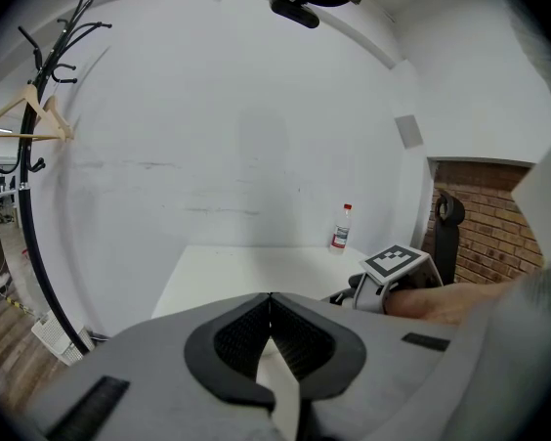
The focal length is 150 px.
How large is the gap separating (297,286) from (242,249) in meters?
0.264

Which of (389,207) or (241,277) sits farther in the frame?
(389,207)

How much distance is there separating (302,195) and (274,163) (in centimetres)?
18.2

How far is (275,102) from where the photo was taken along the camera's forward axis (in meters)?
0.509

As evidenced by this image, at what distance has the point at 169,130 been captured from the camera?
0.412 metres

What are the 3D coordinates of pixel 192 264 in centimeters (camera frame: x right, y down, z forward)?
(-24.6, 13.4, 39.7)

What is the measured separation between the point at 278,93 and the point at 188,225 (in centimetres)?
65.6

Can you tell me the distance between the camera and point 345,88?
0.591 metres

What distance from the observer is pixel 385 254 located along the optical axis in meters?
0.167

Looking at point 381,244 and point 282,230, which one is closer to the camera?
point 282,230

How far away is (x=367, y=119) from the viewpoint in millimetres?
677

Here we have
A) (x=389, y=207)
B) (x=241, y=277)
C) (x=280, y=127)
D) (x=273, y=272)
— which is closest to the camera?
(x=241, y=277)

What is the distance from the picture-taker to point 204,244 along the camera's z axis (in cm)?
54.1

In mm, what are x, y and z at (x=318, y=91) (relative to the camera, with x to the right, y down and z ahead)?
(214, -612, 553)

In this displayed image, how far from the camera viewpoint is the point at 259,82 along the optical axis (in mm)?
468

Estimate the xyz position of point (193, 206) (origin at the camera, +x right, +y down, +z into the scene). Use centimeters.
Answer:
(-30.3, -5.0, 50.2)

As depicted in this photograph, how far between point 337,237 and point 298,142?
445 mm

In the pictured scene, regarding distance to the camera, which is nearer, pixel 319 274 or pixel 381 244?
pixel 319 274

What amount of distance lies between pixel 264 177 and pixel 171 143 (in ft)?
1.236

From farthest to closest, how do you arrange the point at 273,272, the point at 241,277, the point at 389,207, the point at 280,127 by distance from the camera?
1. the point at 389,207
2. the point at 280,127
3. the point at 273,272
4. the point at 241,277

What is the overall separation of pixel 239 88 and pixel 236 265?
664 millimetres

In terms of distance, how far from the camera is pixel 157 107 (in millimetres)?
372

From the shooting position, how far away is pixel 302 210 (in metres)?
0.650
